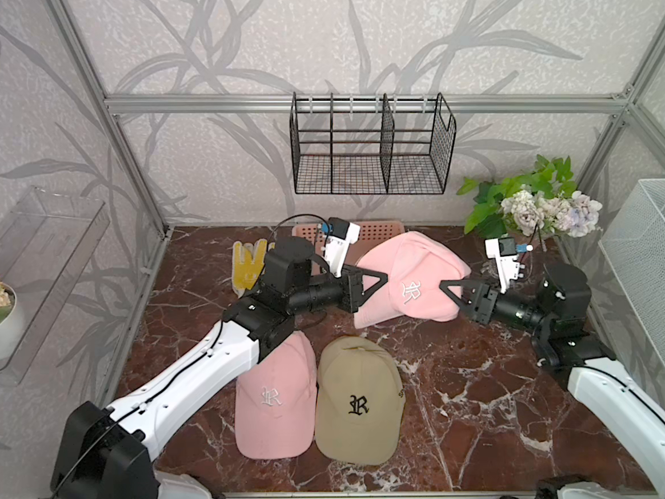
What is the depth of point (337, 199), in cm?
121.8
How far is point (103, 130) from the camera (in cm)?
98.4
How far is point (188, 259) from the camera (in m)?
1.165
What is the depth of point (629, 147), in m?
0.993
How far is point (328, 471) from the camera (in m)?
0.811
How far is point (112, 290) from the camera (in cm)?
103.2
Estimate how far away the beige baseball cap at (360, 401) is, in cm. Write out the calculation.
True size ≈ 18.7 cm
Edges: (315, 401), (405, 401)
Size in pixels = 405 − 315 = 90 px
Focal length ≈ 420 px
Distance from the camera = focal length × true size / size in pixels = 420 × 18.7 / 90 = 87.3 cm
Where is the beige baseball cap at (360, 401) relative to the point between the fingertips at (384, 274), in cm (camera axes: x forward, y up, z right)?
9.9, -25.5, -3.7
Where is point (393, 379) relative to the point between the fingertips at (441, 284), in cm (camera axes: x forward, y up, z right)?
10.8, -19.9, -7.3
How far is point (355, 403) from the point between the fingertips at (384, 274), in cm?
27.9
